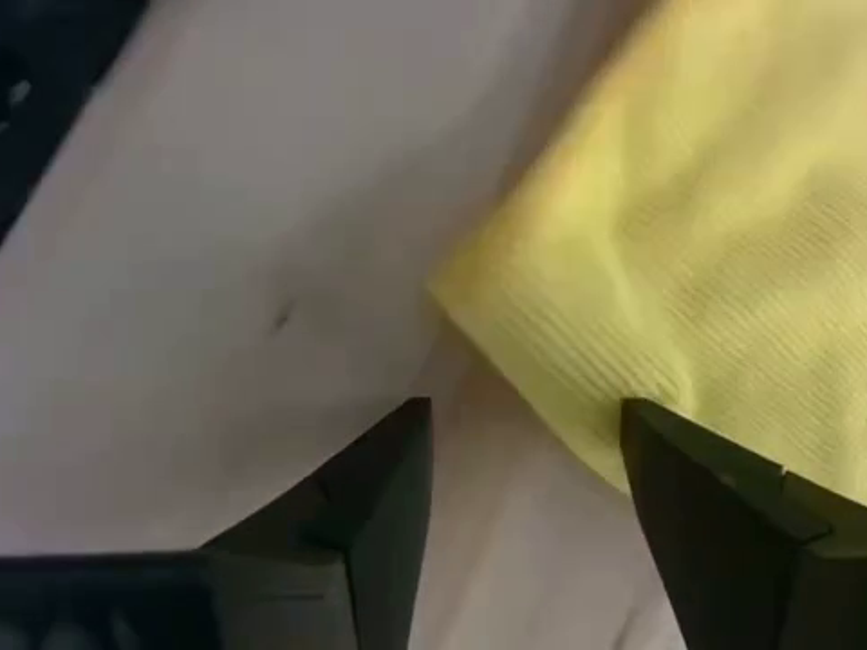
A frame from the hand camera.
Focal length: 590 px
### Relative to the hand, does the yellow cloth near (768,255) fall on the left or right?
Right

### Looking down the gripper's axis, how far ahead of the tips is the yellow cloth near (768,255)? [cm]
About 3.0 centimeters

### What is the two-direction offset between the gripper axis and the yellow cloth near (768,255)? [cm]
5.1 centimeters right; 2.5 centimeters up

